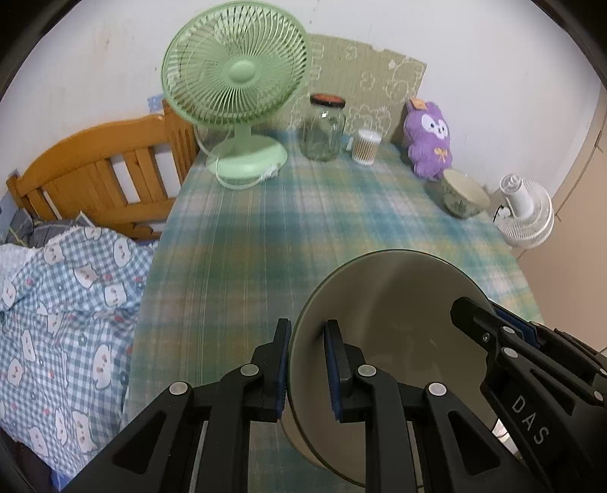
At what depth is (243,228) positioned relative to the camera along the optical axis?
333mm

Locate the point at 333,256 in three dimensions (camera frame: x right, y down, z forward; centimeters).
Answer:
(3.7, -1.1, 31.9)

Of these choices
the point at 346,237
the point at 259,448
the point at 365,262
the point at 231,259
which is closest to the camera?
the point at 365,262

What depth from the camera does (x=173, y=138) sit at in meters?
0.443

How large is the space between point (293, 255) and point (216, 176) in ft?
0.784

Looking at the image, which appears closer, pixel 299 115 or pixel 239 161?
pixel 239 161

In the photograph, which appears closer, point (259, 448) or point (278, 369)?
point (278, 369)

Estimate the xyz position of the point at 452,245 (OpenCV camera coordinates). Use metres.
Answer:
(0.268, -0.035, 0.365)

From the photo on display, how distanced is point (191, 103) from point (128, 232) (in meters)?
0.658

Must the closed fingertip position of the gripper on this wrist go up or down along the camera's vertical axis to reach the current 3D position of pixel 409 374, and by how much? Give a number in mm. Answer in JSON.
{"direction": "down", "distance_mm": 40}

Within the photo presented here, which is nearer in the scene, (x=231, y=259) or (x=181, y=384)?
(x=181, y=384)

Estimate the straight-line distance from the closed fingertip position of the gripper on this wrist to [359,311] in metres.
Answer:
0.032

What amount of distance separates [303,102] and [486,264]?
0.537m

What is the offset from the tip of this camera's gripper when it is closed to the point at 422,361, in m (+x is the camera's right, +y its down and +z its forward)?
(0.079, 0.030, 0.004)

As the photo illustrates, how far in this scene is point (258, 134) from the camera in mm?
505

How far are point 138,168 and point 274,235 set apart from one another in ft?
1.672

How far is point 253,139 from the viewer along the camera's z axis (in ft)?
1.516

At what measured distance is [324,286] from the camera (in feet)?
0.364

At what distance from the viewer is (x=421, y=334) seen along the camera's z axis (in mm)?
136

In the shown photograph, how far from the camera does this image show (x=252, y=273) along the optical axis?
289 mm

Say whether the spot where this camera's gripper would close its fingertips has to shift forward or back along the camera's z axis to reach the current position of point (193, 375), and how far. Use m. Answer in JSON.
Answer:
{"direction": "forward", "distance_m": 0.077}

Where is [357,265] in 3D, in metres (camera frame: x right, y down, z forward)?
(0.027, 0.000, 0.120)

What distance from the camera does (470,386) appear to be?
0.104m

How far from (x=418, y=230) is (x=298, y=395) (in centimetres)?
37.1

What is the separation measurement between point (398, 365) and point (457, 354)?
4.2 cm

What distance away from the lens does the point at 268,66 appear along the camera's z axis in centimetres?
22.2

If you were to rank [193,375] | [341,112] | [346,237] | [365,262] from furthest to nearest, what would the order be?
1. [341,112]
2. [346,237]
3. [193,375]
4. [365,262]
